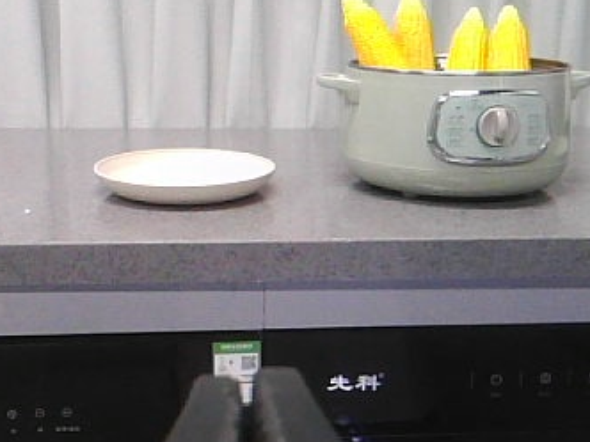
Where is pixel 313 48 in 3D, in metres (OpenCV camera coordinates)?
(0.029, -0.266, 1.350)

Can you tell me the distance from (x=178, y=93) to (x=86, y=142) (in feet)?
0.646

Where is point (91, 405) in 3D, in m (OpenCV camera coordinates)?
(-0.185, 0.169, 0.797)

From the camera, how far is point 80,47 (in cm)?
131.5

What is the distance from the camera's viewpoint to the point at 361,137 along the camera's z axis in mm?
923

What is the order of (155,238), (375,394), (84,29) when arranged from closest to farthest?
1. (155,238)
2. (375,394)
3. (84,29)

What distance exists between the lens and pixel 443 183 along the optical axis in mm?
885

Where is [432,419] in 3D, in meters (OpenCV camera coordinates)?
(0.130, 0.188, 0.846)

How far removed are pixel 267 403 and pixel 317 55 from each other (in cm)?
127.8

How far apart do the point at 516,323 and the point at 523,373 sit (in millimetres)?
51

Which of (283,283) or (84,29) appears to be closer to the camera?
(283,283)

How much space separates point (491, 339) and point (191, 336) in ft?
0.914

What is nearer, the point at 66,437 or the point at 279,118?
the point at 66,437

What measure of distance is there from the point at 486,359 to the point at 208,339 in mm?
260

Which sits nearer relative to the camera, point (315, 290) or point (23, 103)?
point (315, 290)

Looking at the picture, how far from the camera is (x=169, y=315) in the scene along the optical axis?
2.577ft

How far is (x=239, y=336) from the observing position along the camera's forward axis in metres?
0.801

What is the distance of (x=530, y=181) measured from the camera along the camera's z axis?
2.954 ft

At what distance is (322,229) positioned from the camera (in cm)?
80.9

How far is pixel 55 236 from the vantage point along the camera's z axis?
772 millimetres

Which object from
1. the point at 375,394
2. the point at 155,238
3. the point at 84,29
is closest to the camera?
the point at 155,238

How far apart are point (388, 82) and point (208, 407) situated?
808 millimetres

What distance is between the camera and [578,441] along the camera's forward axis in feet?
2.859
